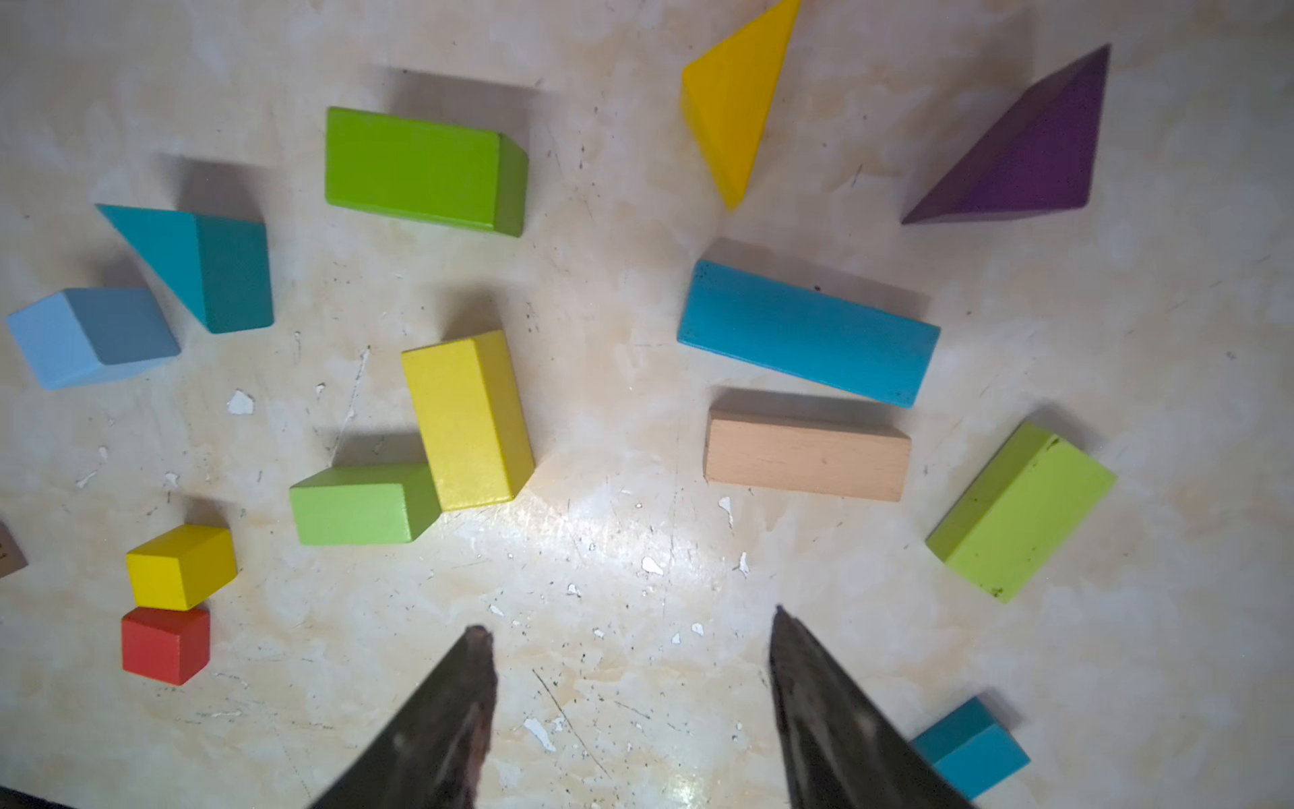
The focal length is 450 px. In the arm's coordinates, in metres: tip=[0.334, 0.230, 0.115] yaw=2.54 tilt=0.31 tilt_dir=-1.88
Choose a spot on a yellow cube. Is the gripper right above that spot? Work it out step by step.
Yellow cube: at (182, 565)
Where the gripper would land: (657, 476)
Gap right in the image ~ -0.208 m
Gap up in the image ~ -0.040 m
Image right, in the arm's axes = (cos(yaw), sin(yaw)) = (cos(2.54), sin(2.54)) = (-0.824, 0.566)
Image up, in the arm's axes = (-sin(yaw), cos(yaw)) = (-0.566, -0.824)
Move = gap right * image right + gap up * image up = -0.208 * (-0.824, 0.566) + (-0.040) * (-0.566, -0.824) = (0.194, -0.085) m
Goal = tip + move = (0.334, 0.230) + (0.194, -0.085) = (0.528, 0.145) m
Length of the move = sqrt(0.194**2 + (-0.085)**2) = 0.212 m
Lined up (within 0.02 m)? 0.212 >= 0.02, so no
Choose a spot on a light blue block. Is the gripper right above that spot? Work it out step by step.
Light blue block: at (770, 324)
Where the gripper would land: (657, 476)
Gap right in the image ~ 0.041 m
Gap up in the image ~ 0.062 m
Image right, in the arm's axes = (cos(yaw), sin(yaw)) = (cos(2.54), sin(2.54)) = (-0.824, 0.566)
Image up, in the arm's axes = (-sin(yaw), cos(yaw)) = (-0.566, -0.824)
Move = gap right * image right + gap up * image up = 0.041 * (-0.824, 0.566) + 0.062 * (-0.566, -0.824) = (-0.069, -0.028) m
Goal = tip + move = (0.334, 0.230) + (-0.069, -0.028) = (0.265, 0.202) m
Length of the move = sqrt((-0.069)**2 + (-0.028)**2) = 0.074 m
Lined up (within 0.02 m)? 0.074 >= 0.02, so no
